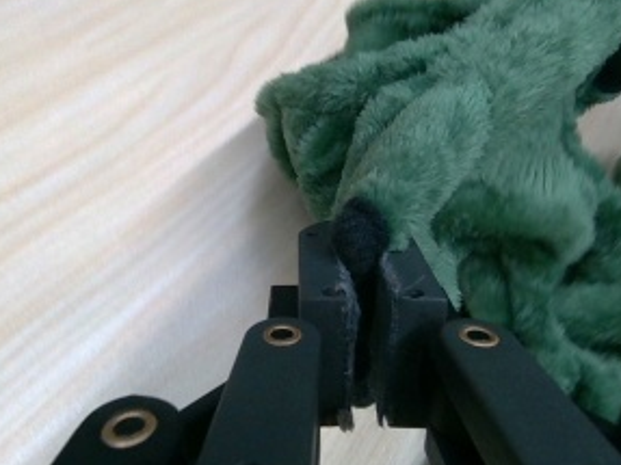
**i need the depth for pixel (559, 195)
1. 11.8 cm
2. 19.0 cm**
1

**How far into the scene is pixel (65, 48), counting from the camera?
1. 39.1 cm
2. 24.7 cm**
2

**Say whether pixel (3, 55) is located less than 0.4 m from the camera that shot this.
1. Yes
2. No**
1

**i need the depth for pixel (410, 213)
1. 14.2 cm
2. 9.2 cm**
2

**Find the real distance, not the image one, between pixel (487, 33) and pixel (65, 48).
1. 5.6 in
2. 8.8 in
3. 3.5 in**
2

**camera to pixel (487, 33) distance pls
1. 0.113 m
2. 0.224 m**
1

